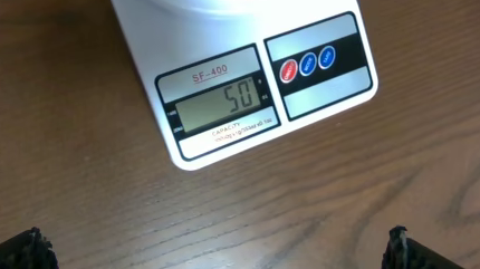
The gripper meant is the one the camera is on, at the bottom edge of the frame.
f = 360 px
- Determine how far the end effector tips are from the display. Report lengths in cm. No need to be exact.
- approximately 14 cm
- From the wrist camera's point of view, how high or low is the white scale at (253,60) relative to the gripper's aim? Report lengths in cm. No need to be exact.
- up by 1 cm
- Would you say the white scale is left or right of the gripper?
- right
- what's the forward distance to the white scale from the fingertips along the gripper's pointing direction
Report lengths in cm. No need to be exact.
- approximately 15 cm
